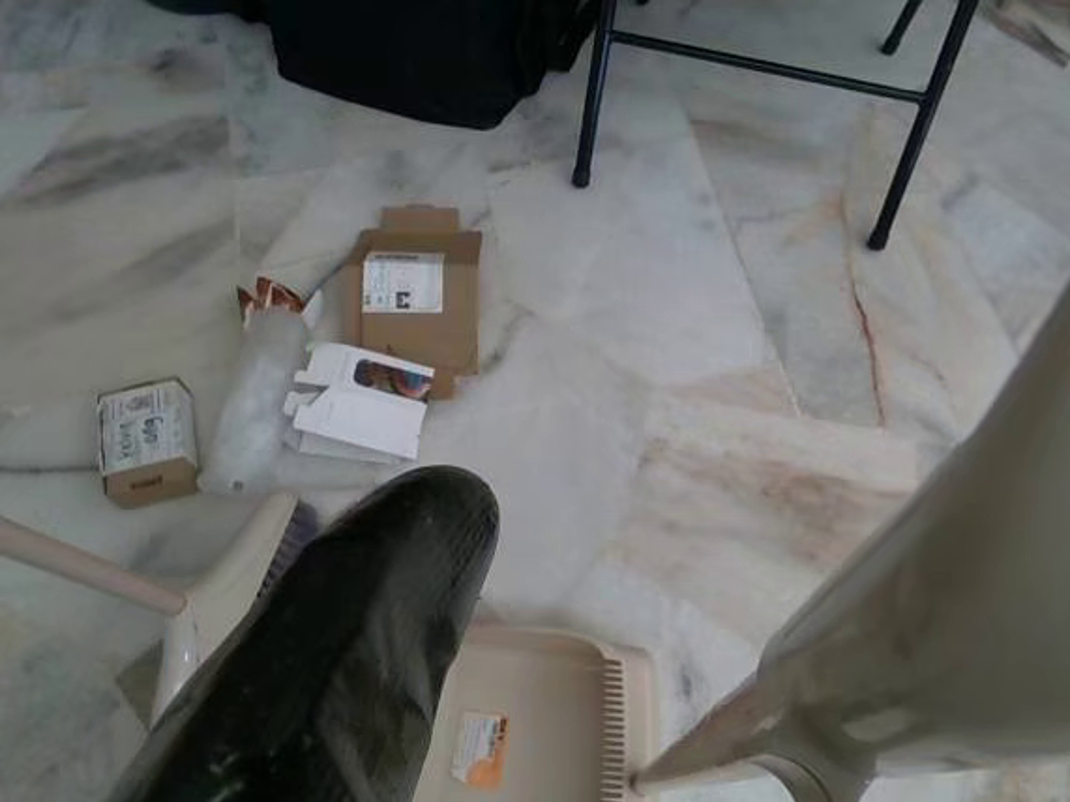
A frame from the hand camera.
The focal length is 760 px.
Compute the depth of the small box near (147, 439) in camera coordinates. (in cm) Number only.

77

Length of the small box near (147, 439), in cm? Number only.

13

